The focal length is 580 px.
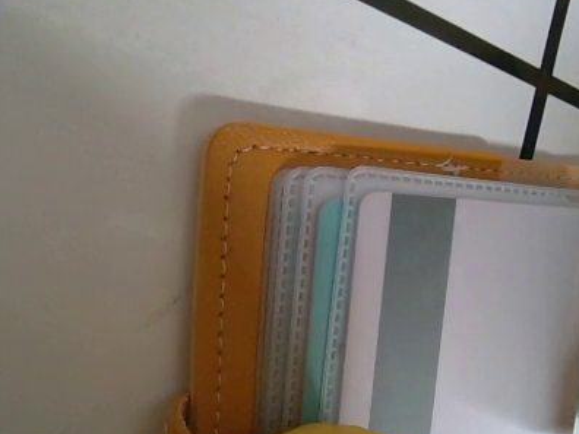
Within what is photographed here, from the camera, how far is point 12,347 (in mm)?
81

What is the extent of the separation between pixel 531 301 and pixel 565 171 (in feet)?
0.096

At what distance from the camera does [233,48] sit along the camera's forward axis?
9.0cm

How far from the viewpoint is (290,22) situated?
94 millimetres

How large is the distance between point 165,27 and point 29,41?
0.060 ft

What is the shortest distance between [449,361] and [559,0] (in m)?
0.078

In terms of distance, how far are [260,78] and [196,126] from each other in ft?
0.043

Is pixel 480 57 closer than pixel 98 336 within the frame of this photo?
No

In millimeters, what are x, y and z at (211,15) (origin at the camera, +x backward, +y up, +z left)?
(-89, 30, 12)

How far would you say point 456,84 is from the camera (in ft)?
0.359

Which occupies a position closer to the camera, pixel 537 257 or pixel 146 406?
pixel 146 406

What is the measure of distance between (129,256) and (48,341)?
1.6 centimetres

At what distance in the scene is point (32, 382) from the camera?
0.082 m

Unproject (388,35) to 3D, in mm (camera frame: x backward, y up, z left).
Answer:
(-102, 32, -17)

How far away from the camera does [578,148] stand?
12.6cm

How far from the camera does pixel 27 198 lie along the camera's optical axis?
8.0 cm

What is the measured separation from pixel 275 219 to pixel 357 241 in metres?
0.014

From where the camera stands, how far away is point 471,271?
0.104 m

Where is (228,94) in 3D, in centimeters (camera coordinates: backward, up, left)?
(-9.1, 1.9, 0.9)

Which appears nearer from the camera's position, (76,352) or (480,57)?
(76,352)

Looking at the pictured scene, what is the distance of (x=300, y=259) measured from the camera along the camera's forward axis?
90 millimetres
